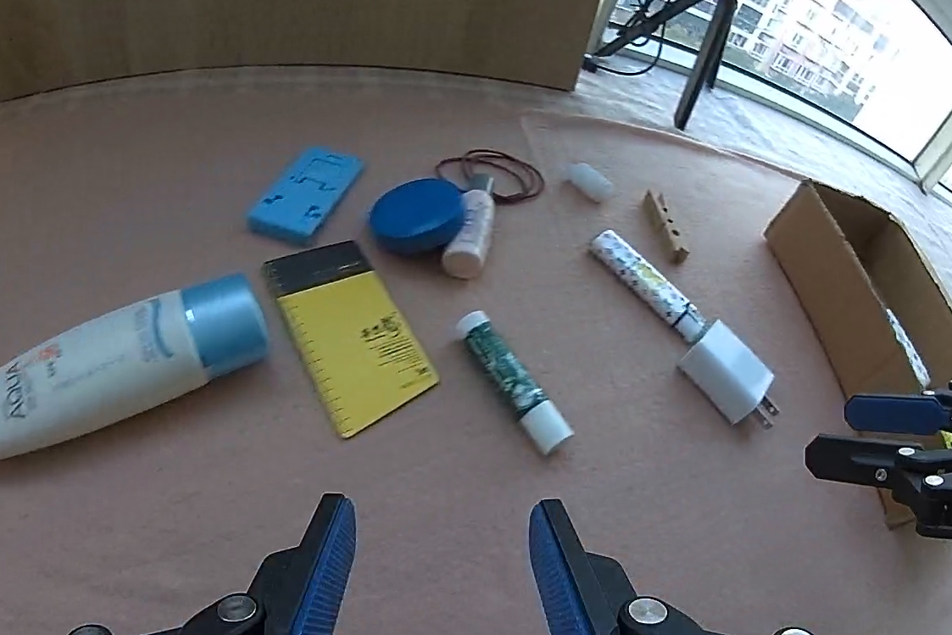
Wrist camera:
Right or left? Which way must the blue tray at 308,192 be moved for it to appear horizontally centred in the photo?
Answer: Right
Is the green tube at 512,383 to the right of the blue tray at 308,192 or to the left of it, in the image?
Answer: Right
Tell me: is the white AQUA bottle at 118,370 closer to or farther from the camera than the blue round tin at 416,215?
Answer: Closer
